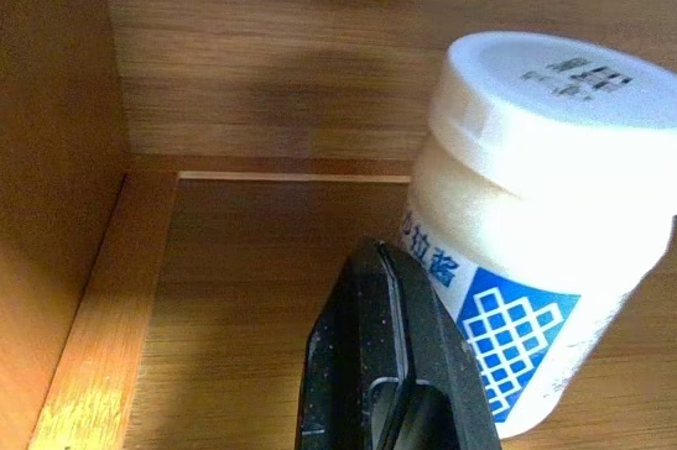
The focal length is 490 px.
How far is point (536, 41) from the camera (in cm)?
11.2
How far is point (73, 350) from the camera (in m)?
0.147
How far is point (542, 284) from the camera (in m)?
0.095
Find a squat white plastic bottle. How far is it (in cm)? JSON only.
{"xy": [568, 147], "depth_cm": 7.9}
